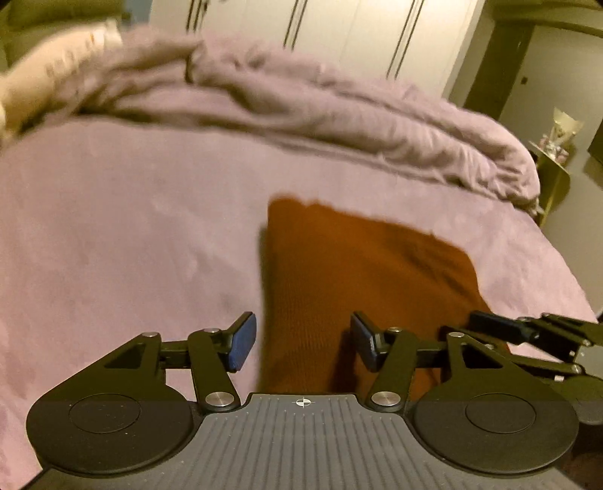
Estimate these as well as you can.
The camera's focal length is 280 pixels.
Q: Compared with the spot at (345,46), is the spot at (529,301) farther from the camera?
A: Nope
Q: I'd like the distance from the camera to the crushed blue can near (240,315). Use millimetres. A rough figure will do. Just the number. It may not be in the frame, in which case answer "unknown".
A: unknown
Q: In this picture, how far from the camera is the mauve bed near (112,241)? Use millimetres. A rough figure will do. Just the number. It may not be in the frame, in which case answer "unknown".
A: 257
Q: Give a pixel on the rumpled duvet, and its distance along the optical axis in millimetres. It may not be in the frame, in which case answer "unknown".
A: (339,121), 540 millimeters
